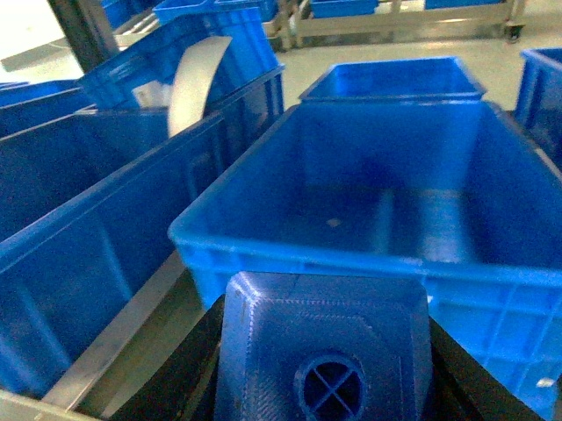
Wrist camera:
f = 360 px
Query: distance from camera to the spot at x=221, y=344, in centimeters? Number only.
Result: 7.4
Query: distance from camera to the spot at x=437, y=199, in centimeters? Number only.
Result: 61.3
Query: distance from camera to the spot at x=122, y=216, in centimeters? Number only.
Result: 42.6
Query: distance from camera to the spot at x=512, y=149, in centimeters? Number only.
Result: 41.5
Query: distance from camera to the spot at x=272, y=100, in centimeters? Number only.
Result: 97.4
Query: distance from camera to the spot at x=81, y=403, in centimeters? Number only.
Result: 33.4
